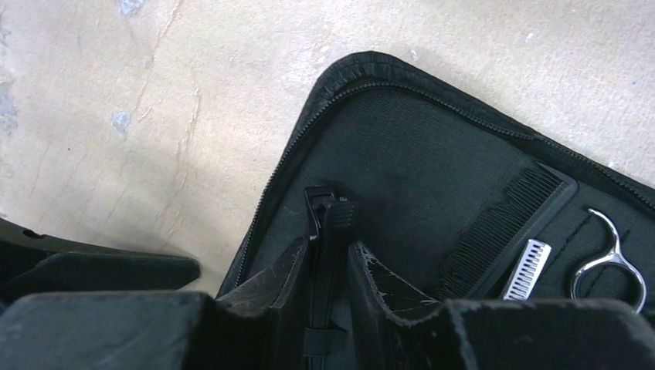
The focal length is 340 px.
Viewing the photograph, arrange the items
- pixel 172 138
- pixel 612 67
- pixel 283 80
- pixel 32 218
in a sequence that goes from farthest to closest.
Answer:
pixel 32 218
pixel 172 138
pixel 283 80
pixel 612 67

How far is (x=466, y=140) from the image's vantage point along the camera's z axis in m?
0.137

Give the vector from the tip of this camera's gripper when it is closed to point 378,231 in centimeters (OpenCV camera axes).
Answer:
(2.3, -0.7, 0.6)

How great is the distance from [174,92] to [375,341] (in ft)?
0.588

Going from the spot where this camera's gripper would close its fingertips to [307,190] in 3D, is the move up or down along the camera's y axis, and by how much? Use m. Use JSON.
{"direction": "up", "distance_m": 0.026}

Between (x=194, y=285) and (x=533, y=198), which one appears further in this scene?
(x=194, y=285)

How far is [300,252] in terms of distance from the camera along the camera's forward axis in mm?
119

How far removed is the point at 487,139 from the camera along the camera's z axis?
0.134m

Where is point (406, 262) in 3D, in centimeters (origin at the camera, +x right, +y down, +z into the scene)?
(3.3, 3.4, 15.4)

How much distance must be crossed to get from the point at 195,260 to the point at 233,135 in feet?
0.264

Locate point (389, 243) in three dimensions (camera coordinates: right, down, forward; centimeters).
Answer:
(2.6, 2.5, 15.5)

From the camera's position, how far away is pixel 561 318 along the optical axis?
0.104 feet

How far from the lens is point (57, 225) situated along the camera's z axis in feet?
0.784

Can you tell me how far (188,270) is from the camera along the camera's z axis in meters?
0.197

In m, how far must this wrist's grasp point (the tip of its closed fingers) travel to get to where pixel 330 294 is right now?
0.024

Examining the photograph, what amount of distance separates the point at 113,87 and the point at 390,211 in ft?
0.605

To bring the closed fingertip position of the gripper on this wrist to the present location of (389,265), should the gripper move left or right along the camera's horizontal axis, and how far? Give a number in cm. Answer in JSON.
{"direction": "right", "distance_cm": 2.8}

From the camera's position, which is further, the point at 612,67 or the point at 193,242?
the point at 193,242

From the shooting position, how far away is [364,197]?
152 mm

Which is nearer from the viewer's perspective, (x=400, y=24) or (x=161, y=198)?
(x=400, y=24)

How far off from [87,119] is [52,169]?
0.170 feet

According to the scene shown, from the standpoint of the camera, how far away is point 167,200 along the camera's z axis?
0.668 feet

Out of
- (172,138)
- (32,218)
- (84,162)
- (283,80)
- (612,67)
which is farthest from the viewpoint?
(32,218)

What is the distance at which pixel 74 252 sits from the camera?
16.7 centimetres

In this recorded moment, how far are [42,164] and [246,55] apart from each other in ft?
0.589

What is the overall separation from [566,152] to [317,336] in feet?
0.435

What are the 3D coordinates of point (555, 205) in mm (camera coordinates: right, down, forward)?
(88, 6, 132)
